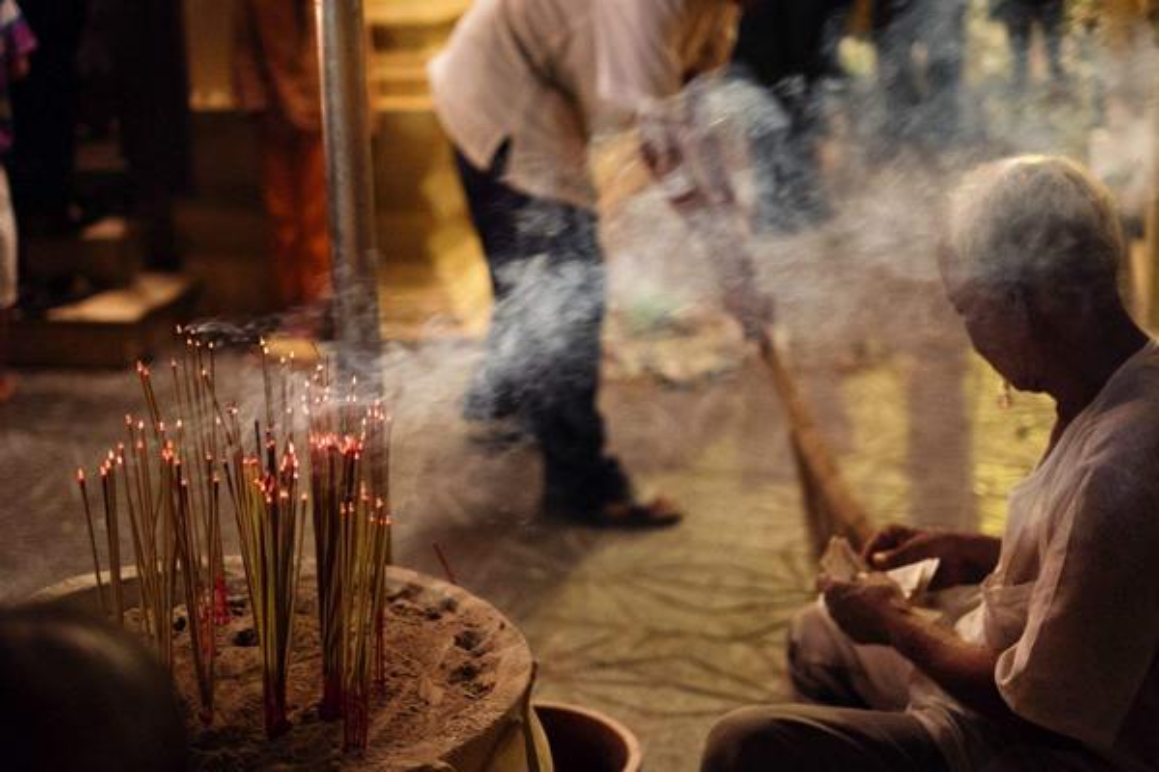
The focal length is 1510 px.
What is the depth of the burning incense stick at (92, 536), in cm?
255.9
